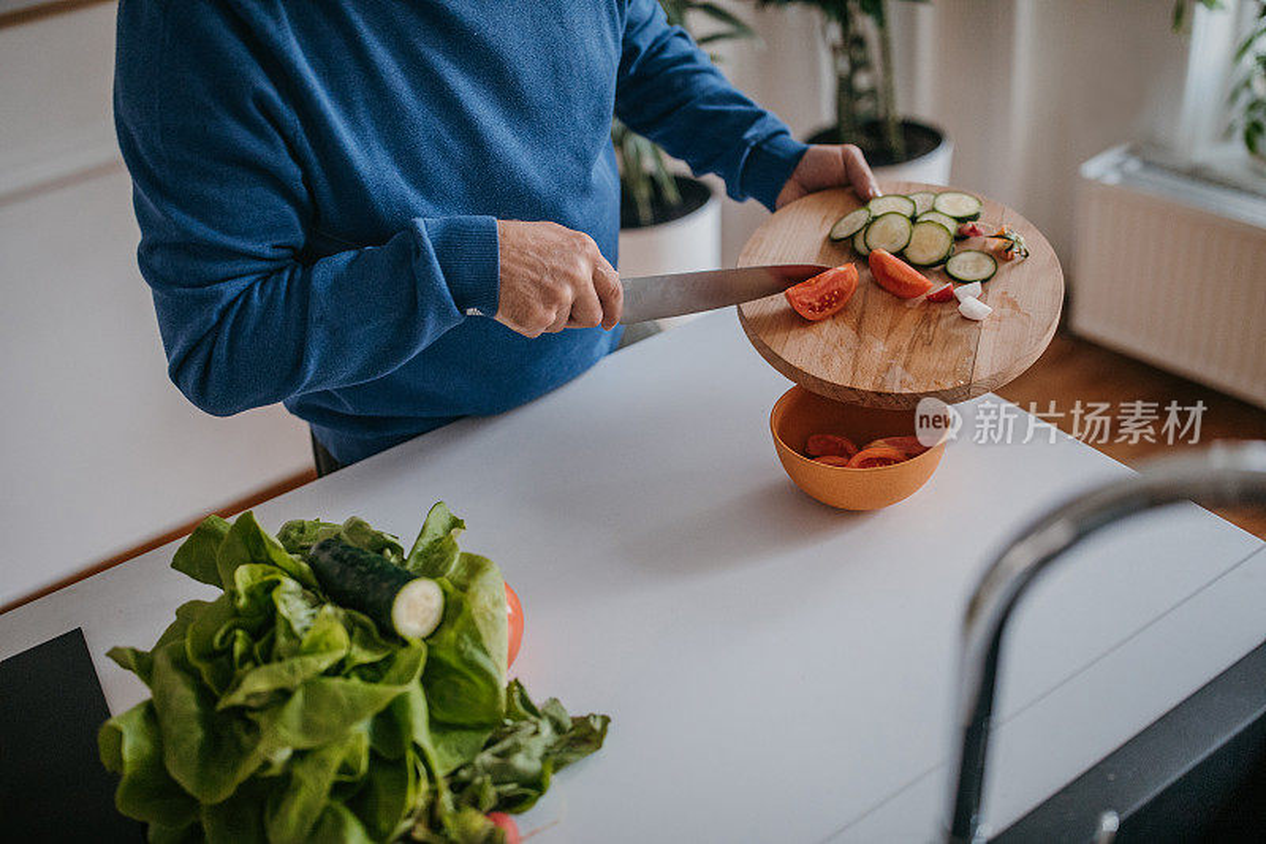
Could you tell me the width of the sliced cucumber at 377,588?
1) 4 cm 2) 8 cm 3) 17 cm

1) 4 cm

Could you tell me the width of the white plant pot at 674,246?
1) 11 cm 2) 17 cm 3) 27 cm

2) 17 cm

Which is nearest the camera out of the knife and the white plant pot at 674,246?
1) the knife 2) the white plant pot

1) the knife

Checking: how far is the sliced cucumber at 377,588 from my camera right now?
1) 80 cm 2) 117 cm

2) 117 cm

